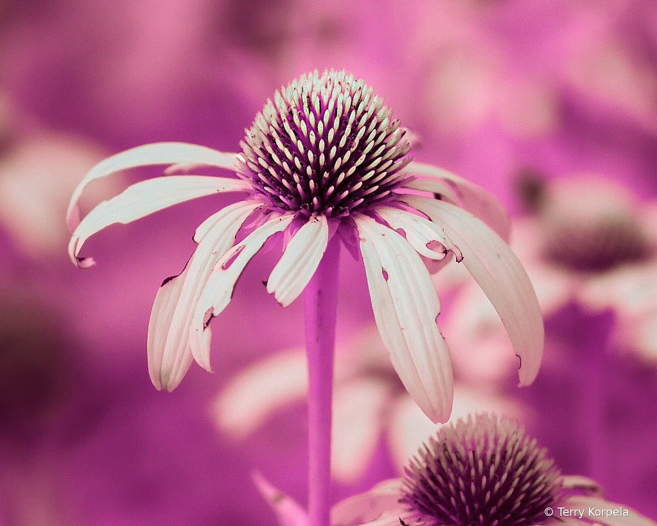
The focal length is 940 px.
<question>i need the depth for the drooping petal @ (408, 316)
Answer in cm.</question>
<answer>roughly 17.2 cm</answer>
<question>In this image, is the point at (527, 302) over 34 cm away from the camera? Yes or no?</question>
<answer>no</answer>
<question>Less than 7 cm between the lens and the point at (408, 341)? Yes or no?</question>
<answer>no</answer>
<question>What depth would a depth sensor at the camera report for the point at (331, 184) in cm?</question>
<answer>roughly 18.7 cm</answer>
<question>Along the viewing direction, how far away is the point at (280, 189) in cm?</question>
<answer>roughly 18.8 cm</answer>
